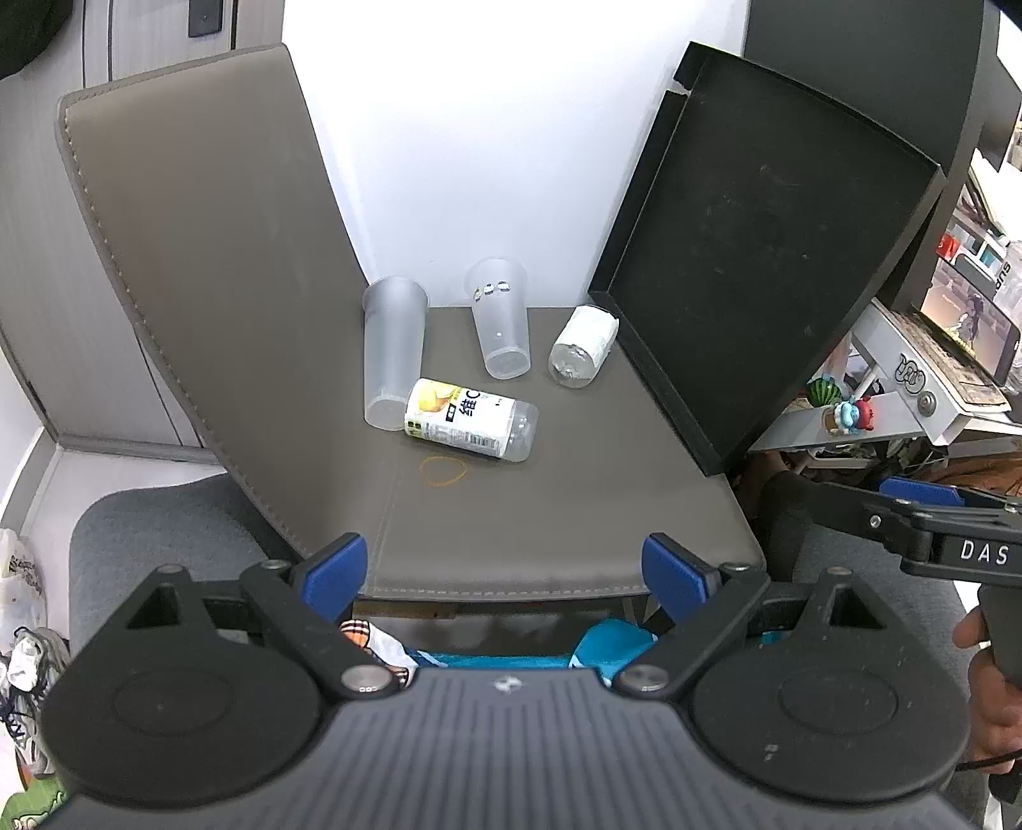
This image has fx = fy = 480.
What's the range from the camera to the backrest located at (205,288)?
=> Seen from the camera, the backrest located at (205,288) lies at a depth of 24.9 cm.
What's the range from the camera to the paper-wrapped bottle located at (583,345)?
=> Seen from the camera, the paper-wrapped bottle located at (583,345) lies at a depth of 55.2 cm.
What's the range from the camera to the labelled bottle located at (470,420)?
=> Seen from the camera, the labelled bottle located at (470,420) lies at a depth of 46.8 cm.
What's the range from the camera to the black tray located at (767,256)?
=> Seen from the camera, the black tray located at (767,256) lies at a depth of 43.5 cm.
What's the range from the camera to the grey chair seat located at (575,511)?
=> Seen from the camera, the grey chair seat located at (575,511) lies at a depth of 47.0 cm.
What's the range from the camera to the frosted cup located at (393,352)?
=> Seen from the camera, the frosted cup located at (393,352) lies at a depth of 51.2 cm.
